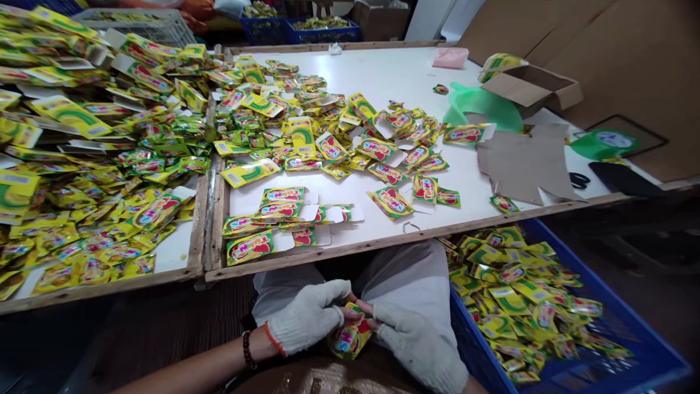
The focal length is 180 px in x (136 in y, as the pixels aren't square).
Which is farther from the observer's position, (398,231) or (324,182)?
(324,182)

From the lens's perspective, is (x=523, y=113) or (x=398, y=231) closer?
(x=398, y=231)

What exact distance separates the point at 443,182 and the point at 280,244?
0.444 meters

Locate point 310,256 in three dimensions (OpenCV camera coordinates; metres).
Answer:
(-0.072, 0.141, 0.326)

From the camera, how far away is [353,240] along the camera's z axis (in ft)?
1.245

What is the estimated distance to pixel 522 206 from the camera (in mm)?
482

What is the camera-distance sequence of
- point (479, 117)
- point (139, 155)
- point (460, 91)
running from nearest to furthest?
1. point (139, 155)
2. point (460, 91)
3. point (479, 117)

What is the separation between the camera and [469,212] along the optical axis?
45.7 centimetres

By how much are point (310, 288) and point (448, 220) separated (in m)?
0.346

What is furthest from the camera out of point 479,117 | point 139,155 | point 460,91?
point 479,117

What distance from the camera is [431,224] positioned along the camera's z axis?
1.387 feet

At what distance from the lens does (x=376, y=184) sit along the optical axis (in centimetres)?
45.8

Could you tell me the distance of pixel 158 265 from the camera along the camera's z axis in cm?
30.9

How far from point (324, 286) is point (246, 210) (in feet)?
0.867

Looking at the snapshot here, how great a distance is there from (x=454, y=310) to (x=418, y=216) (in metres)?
0.449

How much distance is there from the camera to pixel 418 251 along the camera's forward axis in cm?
50.5

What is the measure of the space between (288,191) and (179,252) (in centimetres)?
25.5

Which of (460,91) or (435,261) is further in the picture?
(460,91)

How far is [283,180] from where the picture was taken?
17.38 inches

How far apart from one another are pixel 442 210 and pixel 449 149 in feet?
0.882

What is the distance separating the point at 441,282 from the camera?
454 mm

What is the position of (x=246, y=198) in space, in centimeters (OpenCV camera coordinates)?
(-24.4, 0.3, 40.8)

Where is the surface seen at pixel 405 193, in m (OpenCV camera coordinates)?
(0.134, -0.012, 0.455)
